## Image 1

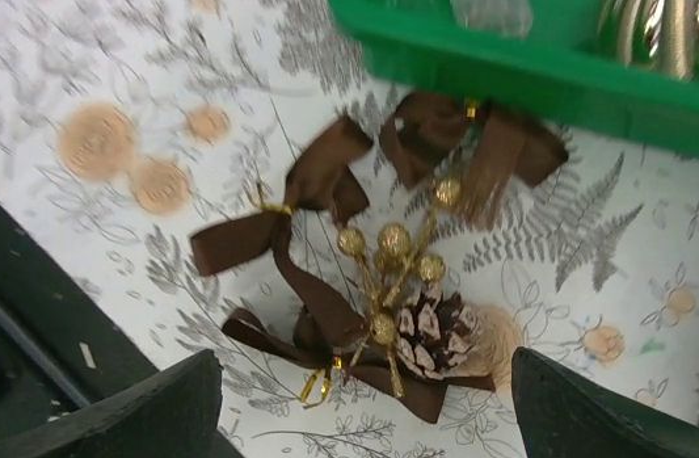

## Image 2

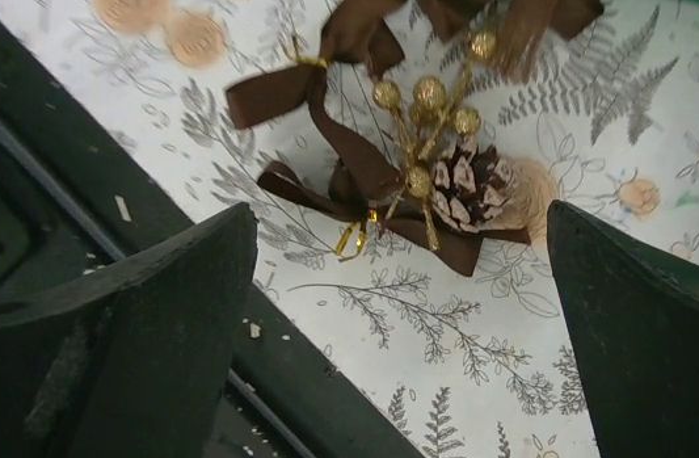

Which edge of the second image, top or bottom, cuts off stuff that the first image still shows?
top
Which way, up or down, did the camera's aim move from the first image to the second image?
down
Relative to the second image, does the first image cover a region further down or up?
up
